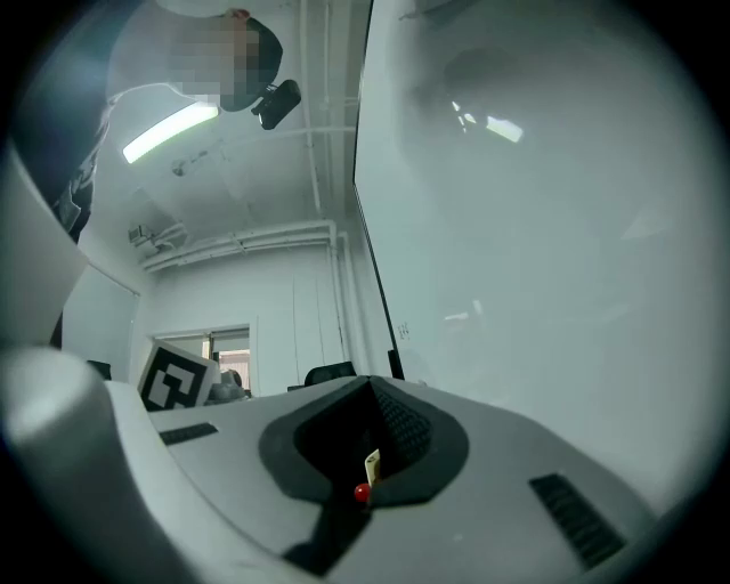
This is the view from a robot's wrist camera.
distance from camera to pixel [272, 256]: 2.3 m
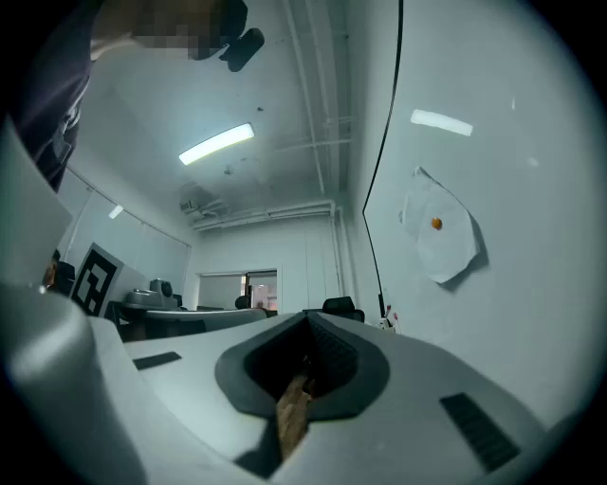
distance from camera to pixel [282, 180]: 2.9 m
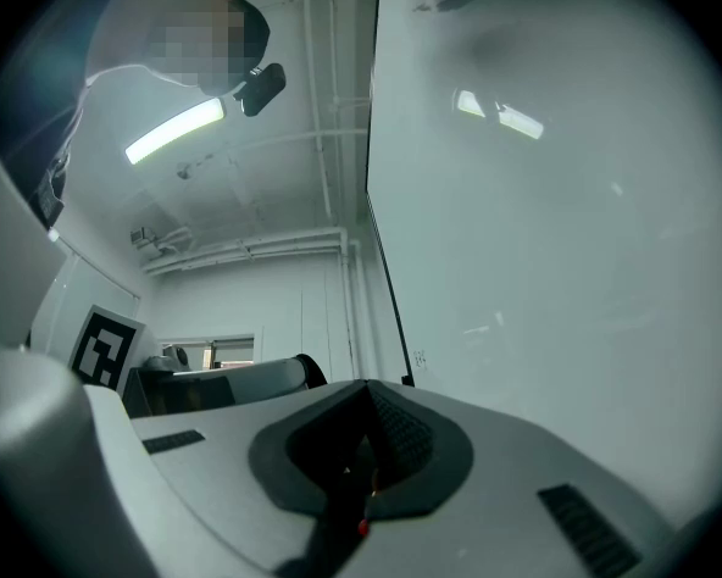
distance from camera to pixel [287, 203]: 2.5 m
